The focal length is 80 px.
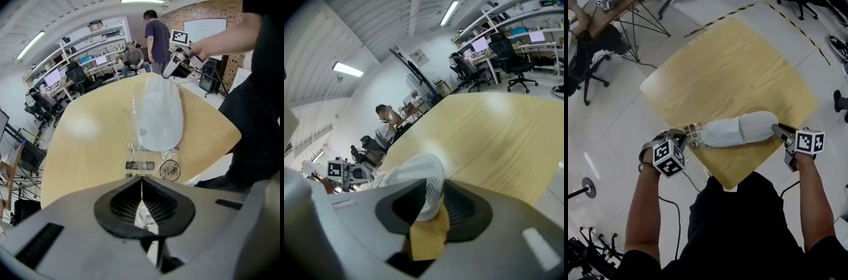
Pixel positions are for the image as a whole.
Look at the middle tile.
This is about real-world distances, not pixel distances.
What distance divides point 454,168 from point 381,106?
5.418ft

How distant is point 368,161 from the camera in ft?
9.870

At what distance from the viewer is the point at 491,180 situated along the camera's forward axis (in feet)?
0.289

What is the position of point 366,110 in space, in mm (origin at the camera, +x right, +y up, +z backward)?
(-2295, 1121, -2890)

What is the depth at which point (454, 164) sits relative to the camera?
0.155m

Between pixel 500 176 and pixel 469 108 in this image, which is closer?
pixel 500 176

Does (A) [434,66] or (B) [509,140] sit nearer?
(B) [509,140]

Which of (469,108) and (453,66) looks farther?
(453,66)

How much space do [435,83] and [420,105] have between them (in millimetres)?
2200

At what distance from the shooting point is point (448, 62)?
2331mm

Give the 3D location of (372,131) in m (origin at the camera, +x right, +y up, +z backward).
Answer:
(-2.141, 0.343, -3.246)

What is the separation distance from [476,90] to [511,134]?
259.0 centimetres

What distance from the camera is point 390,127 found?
1490 mm

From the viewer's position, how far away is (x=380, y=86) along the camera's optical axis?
2.613 m

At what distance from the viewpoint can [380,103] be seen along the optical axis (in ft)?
9.379

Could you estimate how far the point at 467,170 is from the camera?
12.7 centimetres

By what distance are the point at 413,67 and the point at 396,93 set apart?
1.705m

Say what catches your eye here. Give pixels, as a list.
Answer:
- ribbed white fabric (434, 187)
